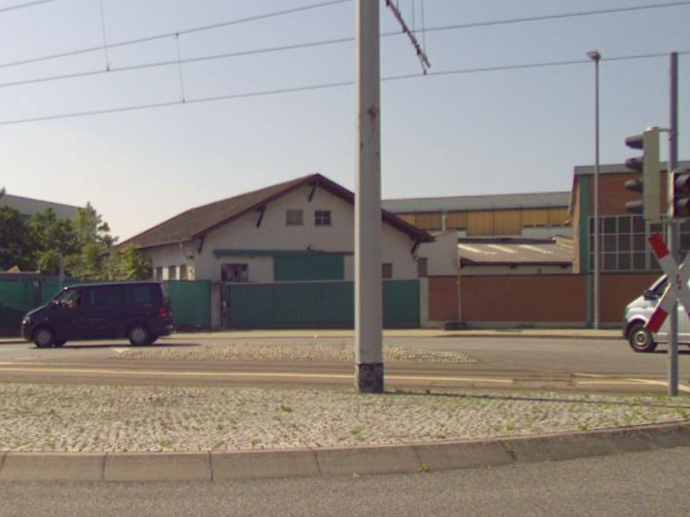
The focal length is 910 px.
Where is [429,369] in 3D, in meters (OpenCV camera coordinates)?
(1.54, 2.09, 18.17)

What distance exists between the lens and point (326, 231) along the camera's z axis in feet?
160

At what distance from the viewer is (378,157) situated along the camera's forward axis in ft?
40.3

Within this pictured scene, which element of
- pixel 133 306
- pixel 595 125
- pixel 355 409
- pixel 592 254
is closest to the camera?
pixel 355 409

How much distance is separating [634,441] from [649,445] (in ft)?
0.39

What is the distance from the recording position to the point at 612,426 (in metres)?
8.01

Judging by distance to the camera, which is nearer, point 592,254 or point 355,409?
point 355,409

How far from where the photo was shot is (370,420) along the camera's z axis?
824 centimetres

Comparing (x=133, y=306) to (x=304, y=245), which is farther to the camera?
(x=304, y=245)

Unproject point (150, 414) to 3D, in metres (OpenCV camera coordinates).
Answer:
(-1.91, 1.50, 8.73)

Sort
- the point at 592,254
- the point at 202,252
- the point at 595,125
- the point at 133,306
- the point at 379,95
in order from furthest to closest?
1. the point at 202,252
2. the point at 592,254
3. the point at 595,125
4. the point at 133,306
5. the point at 379,95

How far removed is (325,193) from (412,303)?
48.4 ft

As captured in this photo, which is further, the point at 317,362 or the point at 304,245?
the point at 304,245

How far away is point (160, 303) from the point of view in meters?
26.9

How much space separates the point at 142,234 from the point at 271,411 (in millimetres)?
56218

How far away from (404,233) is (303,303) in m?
15.7

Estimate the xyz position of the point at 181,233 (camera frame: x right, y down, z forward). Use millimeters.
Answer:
(-8946, -1360, 49000)

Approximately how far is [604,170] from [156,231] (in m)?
32.4

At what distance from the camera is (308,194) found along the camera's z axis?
48.4 metres

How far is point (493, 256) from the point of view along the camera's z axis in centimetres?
5878

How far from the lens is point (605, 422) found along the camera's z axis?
811 cm

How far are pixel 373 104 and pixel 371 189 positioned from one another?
1.09 meters

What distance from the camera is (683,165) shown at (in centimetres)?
3490
